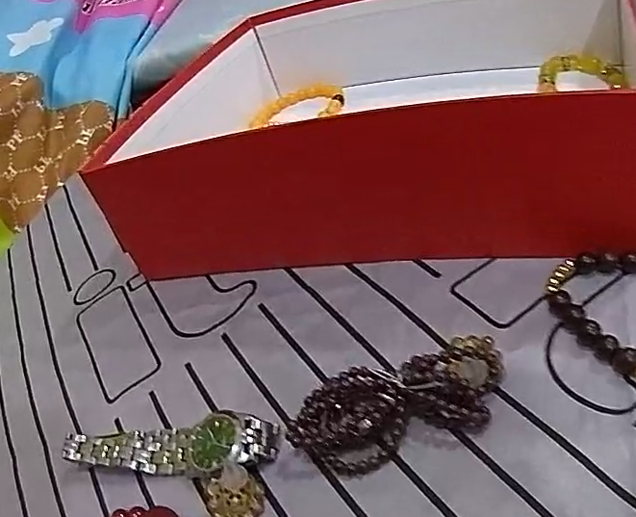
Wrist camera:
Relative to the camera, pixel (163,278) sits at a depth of 281 millimetres.
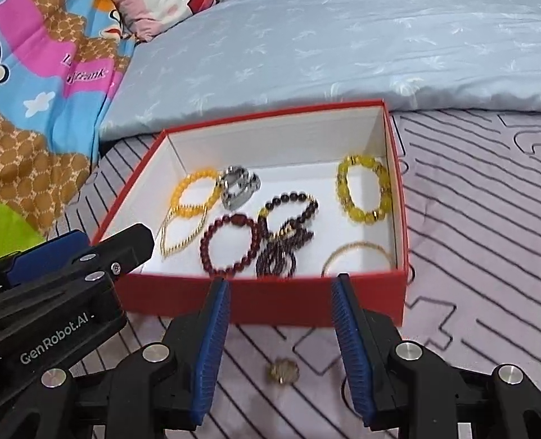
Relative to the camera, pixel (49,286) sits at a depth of 93 millimetres.
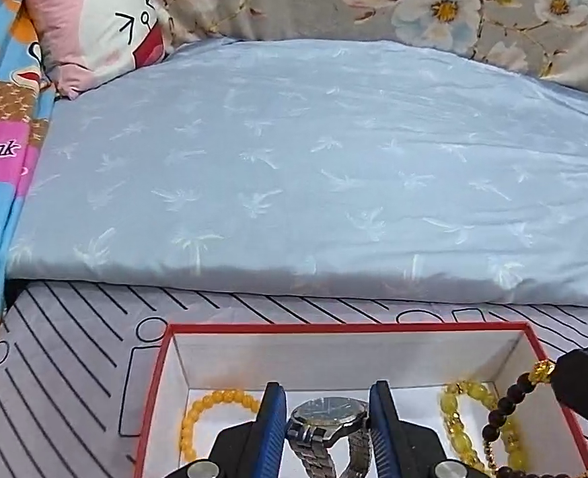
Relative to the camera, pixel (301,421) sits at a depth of 116 millimetres.
